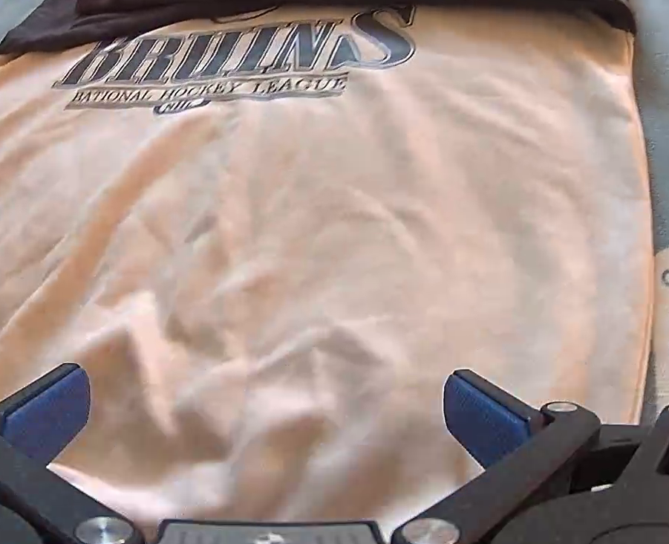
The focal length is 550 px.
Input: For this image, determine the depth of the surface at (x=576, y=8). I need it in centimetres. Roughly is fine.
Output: Maybe 25 cm.
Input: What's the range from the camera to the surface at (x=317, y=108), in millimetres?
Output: Around 253 mm.
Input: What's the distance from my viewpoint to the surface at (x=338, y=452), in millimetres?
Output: I'd estimate 164 mm.
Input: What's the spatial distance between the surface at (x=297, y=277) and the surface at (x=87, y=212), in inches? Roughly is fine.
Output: Somewhere around 4 in.
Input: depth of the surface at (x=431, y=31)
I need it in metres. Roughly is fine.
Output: Roughly 0.27 m.
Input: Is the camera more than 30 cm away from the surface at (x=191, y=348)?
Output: nope
